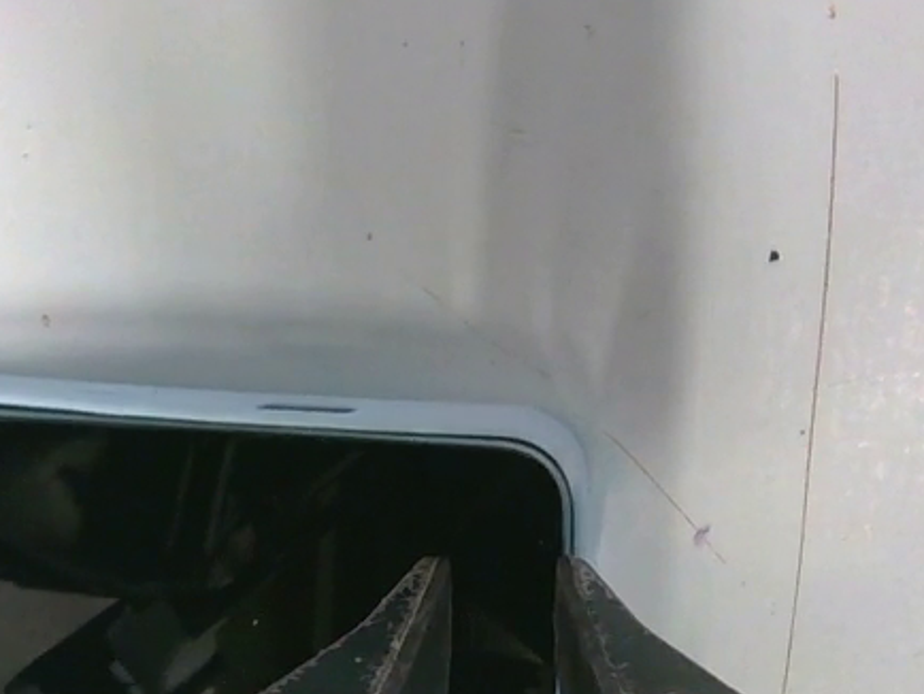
> How far must the arm move sideways so the gripper is aligned with the phone at (160, 548)?
A) 70 millimetres to the right
B) 70 millimetres to the left
B)
> How far forward of the tool tip is the phone at (160, 548), along the tool axis?
17 millimetres
